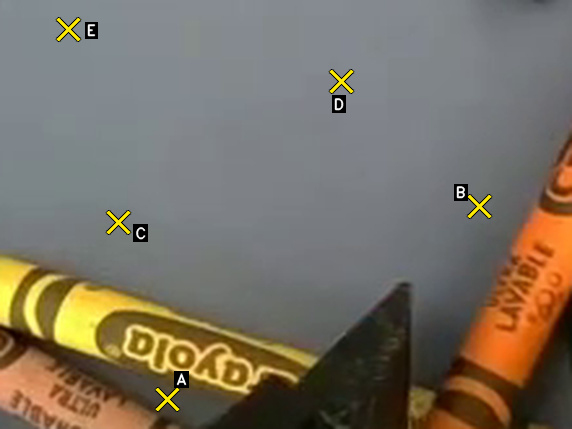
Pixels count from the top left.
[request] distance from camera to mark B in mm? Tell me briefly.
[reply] About 109 mm.
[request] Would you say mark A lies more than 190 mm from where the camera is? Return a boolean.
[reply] False
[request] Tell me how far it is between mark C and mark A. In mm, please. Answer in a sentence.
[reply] It comes to 24 mm.
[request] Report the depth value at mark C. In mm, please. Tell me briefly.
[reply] About 118 mm from the camera.
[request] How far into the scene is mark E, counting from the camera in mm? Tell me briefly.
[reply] Estimated at 122 mm.
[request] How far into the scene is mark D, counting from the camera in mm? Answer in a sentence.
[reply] The depth is 114 mm.
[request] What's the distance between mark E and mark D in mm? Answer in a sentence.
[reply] My estimate is 40 mm.
